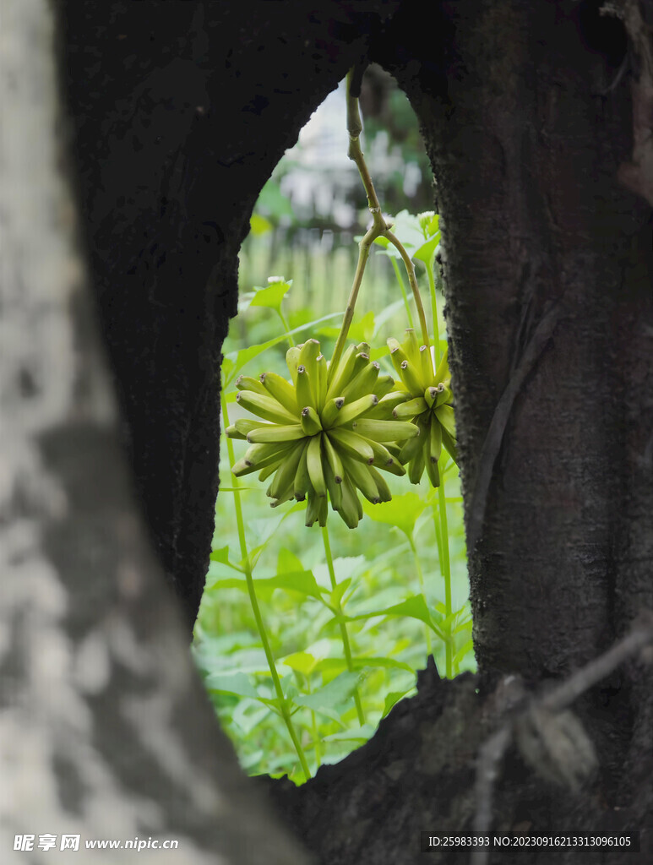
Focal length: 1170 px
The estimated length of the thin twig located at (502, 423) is 13 centimeters.
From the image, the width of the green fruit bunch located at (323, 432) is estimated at 10 centimeters.
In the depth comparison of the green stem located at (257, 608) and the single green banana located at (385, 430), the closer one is the single green banana.
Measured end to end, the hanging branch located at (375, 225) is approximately 19 centimeters.
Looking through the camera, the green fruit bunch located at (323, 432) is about 74 centimeters away.
